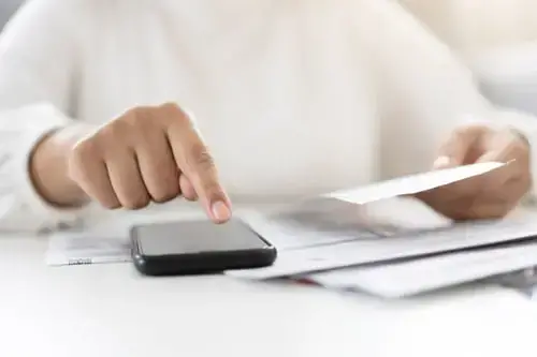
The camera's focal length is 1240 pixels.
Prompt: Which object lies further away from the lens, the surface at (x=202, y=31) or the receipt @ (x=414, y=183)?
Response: surface at (x=202, y=31)

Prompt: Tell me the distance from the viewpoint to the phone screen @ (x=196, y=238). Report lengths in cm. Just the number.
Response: 71.4

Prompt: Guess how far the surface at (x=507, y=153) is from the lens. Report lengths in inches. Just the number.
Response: 34.2

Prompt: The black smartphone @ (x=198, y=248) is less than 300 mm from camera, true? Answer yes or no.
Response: no

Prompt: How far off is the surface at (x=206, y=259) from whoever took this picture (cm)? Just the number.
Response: 67.4

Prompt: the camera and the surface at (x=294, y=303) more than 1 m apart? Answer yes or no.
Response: no

